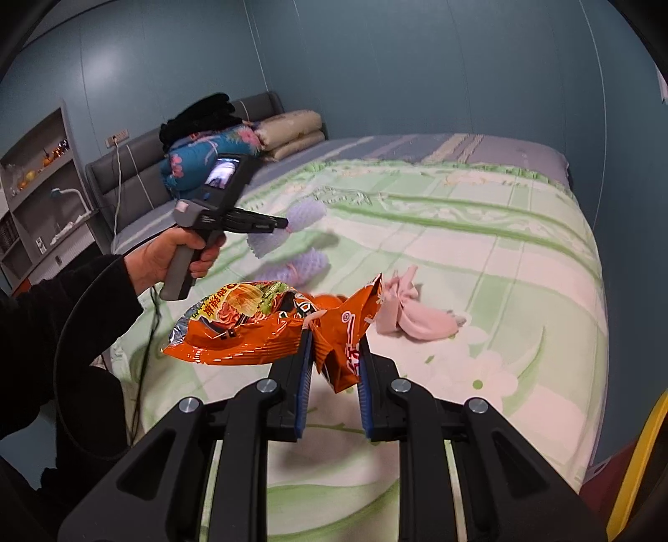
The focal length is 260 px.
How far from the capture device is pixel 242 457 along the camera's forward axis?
49 mm

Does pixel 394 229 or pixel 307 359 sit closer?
pixel 307 359

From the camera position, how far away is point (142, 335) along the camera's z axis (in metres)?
0.346

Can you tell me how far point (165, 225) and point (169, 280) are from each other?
1.099 meters

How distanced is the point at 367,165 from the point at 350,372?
816 millimetres

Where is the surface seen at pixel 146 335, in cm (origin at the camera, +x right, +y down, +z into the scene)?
(-32.0, 11.0, 34.4)

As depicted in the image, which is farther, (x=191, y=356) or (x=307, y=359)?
(x=191, y=356)

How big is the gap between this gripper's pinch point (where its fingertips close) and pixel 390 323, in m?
0.138

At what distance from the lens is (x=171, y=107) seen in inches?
57.93

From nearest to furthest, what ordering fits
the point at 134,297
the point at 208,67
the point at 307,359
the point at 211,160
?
the point at 307,359, the point at 134,297, the point at 211,160, the point at 208,67

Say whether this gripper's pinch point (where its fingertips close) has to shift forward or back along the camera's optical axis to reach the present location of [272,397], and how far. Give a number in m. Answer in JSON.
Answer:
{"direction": "back", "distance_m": 0.055}

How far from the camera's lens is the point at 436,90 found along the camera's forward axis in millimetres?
1191

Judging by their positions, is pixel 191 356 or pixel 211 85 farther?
pixel 211 85

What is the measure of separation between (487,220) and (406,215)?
6.14 inches

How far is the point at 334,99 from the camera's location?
1.701m

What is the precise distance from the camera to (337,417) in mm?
197

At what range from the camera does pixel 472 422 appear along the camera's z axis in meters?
0.060

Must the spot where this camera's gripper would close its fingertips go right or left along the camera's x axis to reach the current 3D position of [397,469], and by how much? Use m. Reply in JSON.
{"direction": "right", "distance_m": 0.046}

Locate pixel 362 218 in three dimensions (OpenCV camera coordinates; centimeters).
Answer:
(5.8, -10.4, 50.0)

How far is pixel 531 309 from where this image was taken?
0.208 metres

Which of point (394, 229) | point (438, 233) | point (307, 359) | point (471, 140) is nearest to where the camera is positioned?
point (307, 359)

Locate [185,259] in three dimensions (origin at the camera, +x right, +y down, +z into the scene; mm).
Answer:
(-190, -15, 292)

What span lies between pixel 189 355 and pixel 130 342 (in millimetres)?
364

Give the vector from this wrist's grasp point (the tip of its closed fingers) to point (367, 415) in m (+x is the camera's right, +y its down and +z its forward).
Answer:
(0.010, 0.010, -0.057)

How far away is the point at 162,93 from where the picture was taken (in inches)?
53.40

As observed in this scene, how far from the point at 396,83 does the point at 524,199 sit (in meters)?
1.453

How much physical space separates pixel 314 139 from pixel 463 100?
3.848 feet
